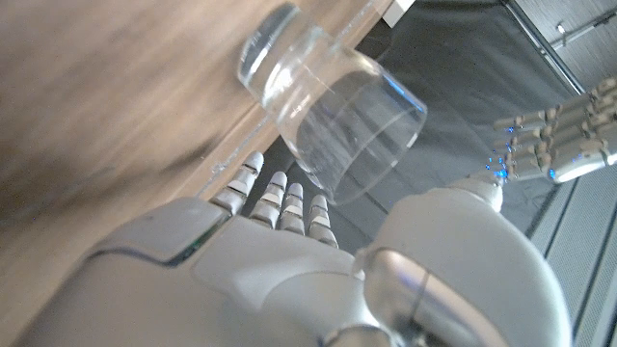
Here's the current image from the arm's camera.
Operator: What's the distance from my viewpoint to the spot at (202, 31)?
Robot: It's roughly 85 millimeters from the lens.
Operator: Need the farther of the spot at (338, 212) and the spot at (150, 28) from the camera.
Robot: That would be the spot at (338, 212).
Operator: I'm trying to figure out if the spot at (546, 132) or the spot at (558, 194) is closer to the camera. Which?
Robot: I'd say the spot at (546, 132).
